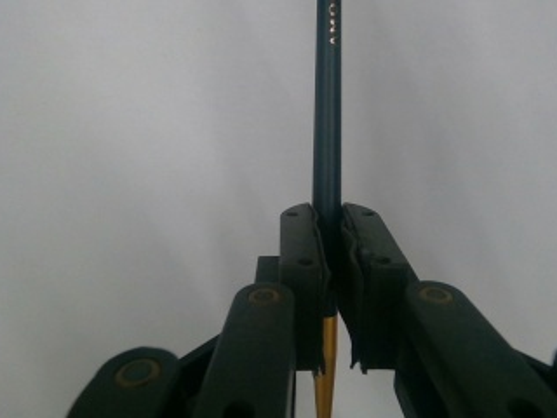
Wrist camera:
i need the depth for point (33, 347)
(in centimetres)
16.3 centimetres

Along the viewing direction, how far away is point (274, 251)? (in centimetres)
15.9 centimetres

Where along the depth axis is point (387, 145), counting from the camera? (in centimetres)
15.4 centimetres

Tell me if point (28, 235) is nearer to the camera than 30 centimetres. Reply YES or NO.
YES

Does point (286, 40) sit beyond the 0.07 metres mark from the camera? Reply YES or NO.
YES

